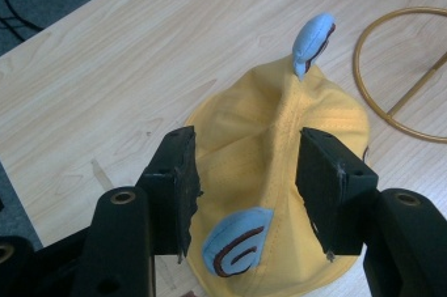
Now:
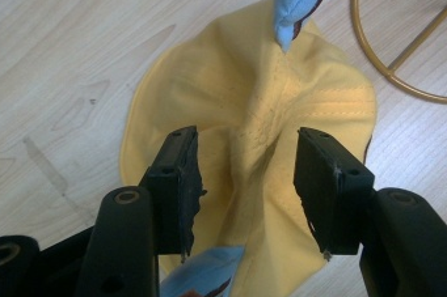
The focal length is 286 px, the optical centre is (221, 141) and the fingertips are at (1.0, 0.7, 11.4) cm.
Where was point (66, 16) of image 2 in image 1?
[135, 72]
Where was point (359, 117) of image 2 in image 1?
[356, 130]
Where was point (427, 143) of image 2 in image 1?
[428, 175]
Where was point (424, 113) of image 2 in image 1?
[421, 150]
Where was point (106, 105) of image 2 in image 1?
[158, 136]
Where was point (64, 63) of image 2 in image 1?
[130, 105]
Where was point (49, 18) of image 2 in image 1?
[122, 73]
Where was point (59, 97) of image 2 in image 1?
[123, 129]
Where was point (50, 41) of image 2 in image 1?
[121, 89]
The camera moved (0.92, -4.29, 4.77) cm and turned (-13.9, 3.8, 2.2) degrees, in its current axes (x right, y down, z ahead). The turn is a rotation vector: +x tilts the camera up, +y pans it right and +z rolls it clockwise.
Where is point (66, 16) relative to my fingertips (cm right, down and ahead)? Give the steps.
Match in image 1: (135, 72)
Lens distortion: small
Without the rotation = (135, 72) rotated by (13.9, -3.8, -2.2) degrees = (100, -6)
Parallax in x = 100 - 66 = 34 px
Pixels from centre = 100 - 221 = -121 px
Depth = (focal length * move right - pixels from centre * move ahead) / parallax = (286 * 0.92 - (-121) * 4.77) / 34 = (263.12 - (-577.17)) / 34 = 840.29 / 34 = 24.7 cm
Right of the camera ≈ -13.6 cm
Down from the camera ≈ -11.0 cm
Offset = (right, down, depth) - fingertips = (-13.6, -11.0, 24.7) - (1.0, 0.7, 11.4) = (-14.6, -11.7, 13.3) cm
Between the fingers? no
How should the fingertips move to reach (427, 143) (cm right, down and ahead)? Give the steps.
Match in image 1: (428, 175)
Lens distortion: small
Without the rotation = (428, 175) rotated by (13.9, -3.8, -2.2) degrees = (401, 98)
Parallax in y = 98 - 143 = -45 px
Pixels from centre = 98 - 141 = -43 px
Depth = (focal length * move down - pixels from centre * move ahead) / parallax = (286 * (-4.29) - (-43) * 4.77) / (-45) = (-1226.94 - (-205.11)) / (-45) = -1021.83 / (-45) = 22.7 cm
Right of the camera ≈ 16.6 cm
Down from the camera ≈ 0.1 cm
Offset = (right, down, depth) - fingertips = (16.6, 0.1, 22.7) - (1.0, 0.7, 11.4) = (15.6, -0.6, 11.3) cm
Between the fingers? no
